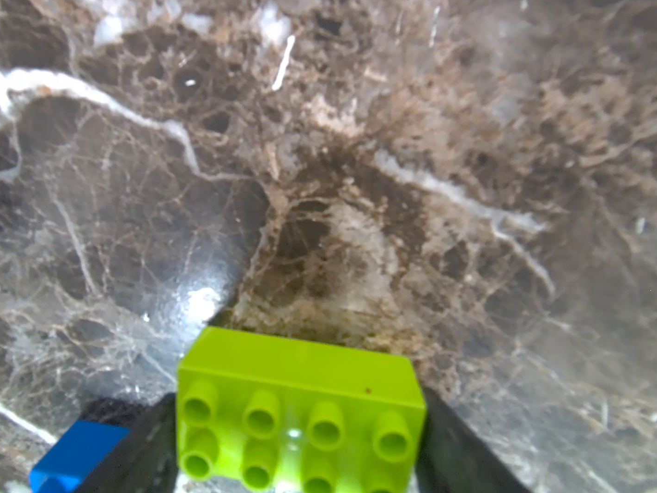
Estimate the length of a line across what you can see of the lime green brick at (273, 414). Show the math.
Real size ~ 6.1 cm
Edges: (178, 399), (419, 438)
Apparent size = sqrt((419 - 178)**2 + (438 - 399)**2) = 244 px
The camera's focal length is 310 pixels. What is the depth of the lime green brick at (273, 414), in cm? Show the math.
Depth = focal length * real size / apparent size = 310 * 6.1 / 244 = 7.8 cm
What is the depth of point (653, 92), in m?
0.073
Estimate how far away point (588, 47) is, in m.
0.072
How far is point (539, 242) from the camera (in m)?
0.083
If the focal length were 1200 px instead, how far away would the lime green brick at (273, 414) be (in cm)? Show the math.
Depth = focal length * real size / apparent size = 1200 * 6.1 / 244 = 30.0 cm
